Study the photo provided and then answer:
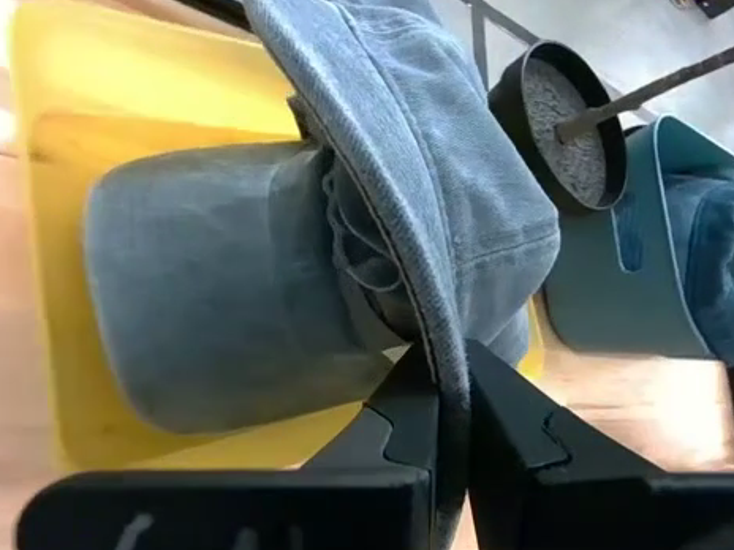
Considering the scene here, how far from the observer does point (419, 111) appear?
0.110 m

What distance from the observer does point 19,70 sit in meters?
0.245

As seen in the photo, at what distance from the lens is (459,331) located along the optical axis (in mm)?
87

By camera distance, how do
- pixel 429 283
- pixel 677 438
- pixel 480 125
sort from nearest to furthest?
pixel 429 283, pixel 480 125, pixel 677 438

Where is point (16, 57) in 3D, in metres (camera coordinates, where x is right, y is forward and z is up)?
(-0.160, 0.245, 0.099)

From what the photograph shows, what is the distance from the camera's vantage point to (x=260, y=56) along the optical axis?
1.052 feet

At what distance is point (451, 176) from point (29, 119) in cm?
22.3

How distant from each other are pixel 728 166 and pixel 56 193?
0.522 m

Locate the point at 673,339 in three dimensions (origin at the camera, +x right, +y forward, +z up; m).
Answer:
(0.216, 0.345, -0.045)

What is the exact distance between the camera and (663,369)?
1.725 ft

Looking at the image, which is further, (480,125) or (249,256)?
(249,256)

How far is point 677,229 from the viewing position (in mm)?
388

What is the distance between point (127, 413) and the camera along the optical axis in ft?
0.782

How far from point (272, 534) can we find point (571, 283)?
0.405 m

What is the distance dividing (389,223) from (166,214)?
131 mm

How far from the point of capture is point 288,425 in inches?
10.97

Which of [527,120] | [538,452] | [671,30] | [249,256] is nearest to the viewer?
[538,452]

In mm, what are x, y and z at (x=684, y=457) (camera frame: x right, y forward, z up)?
(333, 509, -192)

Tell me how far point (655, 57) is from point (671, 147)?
10.295ft

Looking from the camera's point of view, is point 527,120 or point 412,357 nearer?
point 412,357

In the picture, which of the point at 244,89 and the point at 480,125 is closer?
the point at 480,125

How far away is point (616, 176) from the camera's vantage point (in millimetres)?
355

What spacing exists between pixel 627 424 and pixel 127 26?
496 mm
